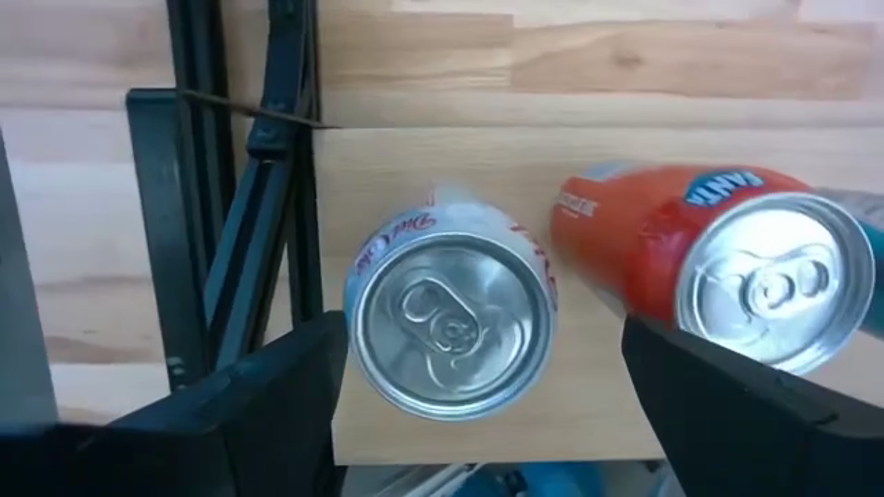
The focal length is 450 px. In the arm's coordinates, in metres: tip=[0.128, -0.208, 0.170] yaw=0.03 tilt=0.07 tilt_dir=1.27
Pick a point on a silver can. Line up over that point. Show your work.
Silver can: at (452, 301)
Going straight down, the gripper lands at: (483, 313)
Error right in the image ≈ -0.008 m
Error up in the image ≈ 0.003 m
Image right, in the arm's axes = (cos(yaw), sin(yaw)) = (cos(0.03), sin(0.03)) = (1.000, 0.030)
Image up, in the arm's axes = (-sin(yaw), cos(yaw)) = (-0.030, 1.000)
Move = error right × image right + error up × image up = -0.008 × (1.000, 0.030) + 0.003 × (-0.030, 1.000) = (-0.008, 0.003) m
Target = tip + move = (0.128, -0.208) + (-0.008, 0.003) = (0.120, -0.205) m
Distance to move = √((-0.008)² + 0.003²) = 0.009 m
Lined up to begin with (within 0.02 m)? 0.009 < 0.02, so yes
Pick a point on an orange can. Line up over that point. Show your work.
Orange can: at (725, 254)
Going straight down, the gripper lands at: (483, 313)
Error right in the image ≈ 0.065 m
Error up in the image ≈ 0.015 m
Image right, in the arm's axes = (cos(yaw), sin(yaw)) = (cos(0.03), sin(0.03)) = (1.000, 0.030)
Image up, in the arm's axes = (-sin(yaw), cos(yaw)) = (-0.030, 1.000)
Move = error right × image right + error up × image up = 0.065 × (1.000, 0.030) + 0.015 × (-0.030, 1.000) = (0.065, 0.017) m
Target = tip + move = (0.128, -0.208) + (0.065, 0.017) = (0.193, -0.191) m
Distance to move = √(0.065² + 0.017²) = 0.067 m
Lined up to begin with (within 0.02 m)? 0.067 ≥ 0.02, so no
